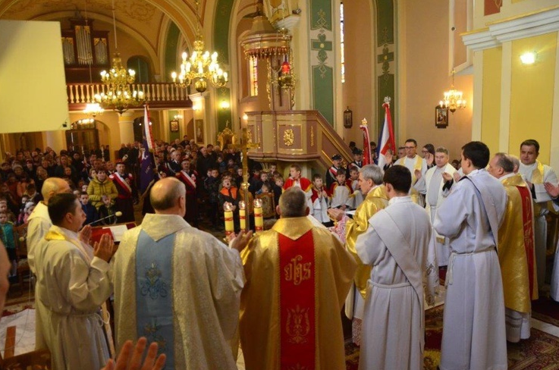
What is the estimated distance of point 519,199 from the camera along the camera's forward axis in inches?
178

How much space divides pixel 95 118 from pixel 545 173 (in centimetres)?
2251

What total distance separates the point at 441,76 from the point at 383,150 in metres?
9.07

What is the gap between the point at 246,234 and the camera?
324cm

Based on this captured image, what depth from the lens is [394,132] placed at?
15.9 meters

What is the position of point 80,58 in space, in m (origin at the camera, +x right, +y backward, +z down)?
(-10.09, -22.93, -6.42)

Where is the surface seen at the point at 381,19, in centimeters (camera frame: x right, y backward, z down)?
(353, -1580, -576)

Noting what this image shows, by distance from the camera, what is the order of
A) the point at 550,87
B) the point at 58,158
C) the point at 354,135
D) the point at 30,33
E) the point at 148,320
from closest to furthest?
the point at 30,33 → the point at 148,320 → the point at 550,87 → the point at 58,158 → the point at 354,135

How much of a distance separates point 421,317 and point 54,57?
3197 mm

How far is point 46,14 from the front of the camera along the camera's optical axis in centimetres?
2203

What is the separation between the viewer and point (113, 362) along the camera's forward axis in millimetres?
1400

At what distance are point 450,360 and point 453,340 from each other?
0.60ft

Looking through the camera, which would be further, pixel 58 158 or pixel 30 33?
pixel 58 158

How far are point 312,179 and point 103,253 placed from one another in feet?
31.4

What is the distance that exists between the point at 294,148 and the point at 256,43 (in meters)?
2.89

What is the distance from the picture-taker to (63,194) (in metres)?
3.12

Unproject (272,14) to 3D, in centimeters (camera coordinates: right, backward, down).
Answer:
(-19, -1276, -478)

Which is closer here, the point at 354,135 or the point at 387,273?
the point at 387,273

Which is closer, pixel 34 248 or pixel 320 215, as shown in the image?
pixel 34 248

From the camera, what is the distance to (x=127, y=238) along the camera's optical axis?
289cm

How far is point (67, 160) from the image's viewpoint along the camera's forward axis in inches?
510

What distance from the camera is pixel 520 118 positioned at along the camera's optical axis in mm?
6491

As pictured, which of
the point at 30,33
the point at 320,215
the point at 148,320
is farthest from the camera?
the point at 320,215
